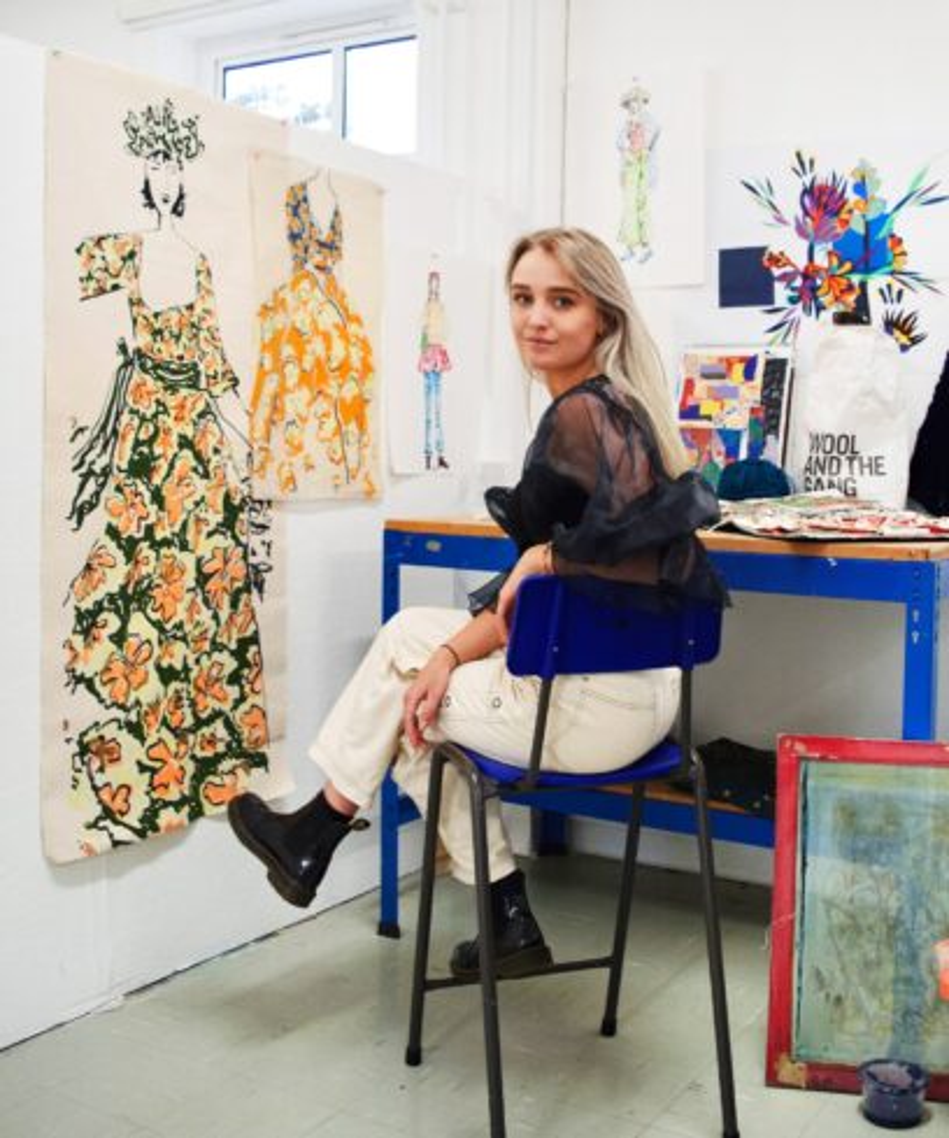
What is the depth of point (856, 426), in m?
2.69
